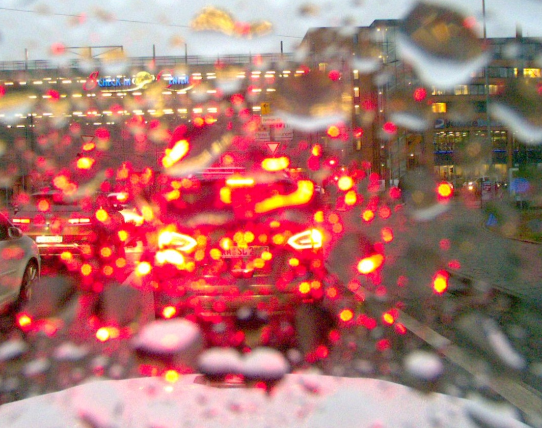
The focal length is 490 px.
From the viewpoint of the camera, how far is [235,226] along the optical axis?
4812mm

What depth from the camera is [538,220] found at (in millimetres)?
15738

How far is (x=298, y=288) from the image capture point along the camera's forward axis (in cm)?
497

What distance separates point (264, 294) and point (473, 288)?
4379 millimetres

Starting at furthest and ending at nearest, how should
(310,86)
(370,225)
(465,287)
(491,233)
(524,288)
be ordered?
1. (310,86)
2. (370,225)
3. (491,233)
4. (465,287)
5. (524,288)

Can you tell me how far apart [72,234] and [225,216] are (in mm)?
6023

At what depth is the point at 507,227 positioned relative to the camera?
14.5 m

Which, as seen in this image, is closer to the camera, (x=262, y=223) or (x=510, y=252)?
(x=262, y=223)

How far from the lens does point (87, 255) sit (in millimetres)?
9782

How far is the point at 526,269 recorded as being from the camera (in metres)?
8.54

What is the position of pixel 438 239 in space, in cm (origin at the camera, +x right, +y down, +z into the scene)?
(396, 58, 1243)

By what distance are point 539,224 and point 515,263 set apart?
6996 millimetres

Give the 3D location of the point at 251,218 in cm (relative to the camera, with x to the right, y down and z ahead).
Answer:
(-22, 3, 486)

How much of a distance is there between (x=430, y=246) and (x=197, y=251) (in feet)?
26.1

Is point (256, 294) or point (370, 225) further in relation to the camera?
point (370, 225)

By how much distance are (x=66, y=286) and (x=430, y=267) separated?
6.97 m

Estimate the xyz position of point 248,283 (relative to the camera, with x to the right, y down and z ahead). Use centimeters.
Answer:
(-25, 65, 478)

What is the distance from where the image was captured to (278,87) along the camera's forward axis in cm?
2702

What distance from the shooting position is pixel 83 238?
9.73 metres

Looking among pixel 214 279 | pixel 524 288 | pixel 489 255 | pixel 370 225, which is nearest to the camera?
pixel 214 279

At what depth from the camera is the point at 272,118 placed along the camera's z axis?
88.9 ft

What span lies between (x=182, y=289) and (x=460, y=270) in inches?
225

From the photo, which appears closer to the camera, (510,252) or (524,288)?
(524,288)
